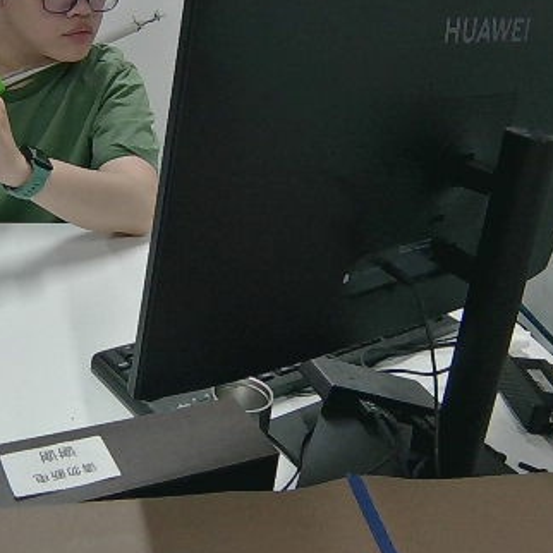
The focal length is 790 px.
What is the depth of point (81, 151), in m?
1.233
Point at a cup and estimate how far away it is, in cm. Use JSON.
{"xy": [253, 395], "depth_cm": 72.5}
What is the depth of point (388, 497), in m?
0.537
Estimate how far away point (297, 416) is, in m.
0.771
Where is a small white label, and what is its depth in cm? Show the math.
Pixel: (71, 464)
Edges: (8, 478), (110, 455)
Size in pixels = √((110 − 8)² + (478 − 455)²) = 105 px
True size ≈ 7.7 cm
Depth = focal length × true size ÷ size in pixels = 790 × 7.7 ÷ 105 = 57.9 cm
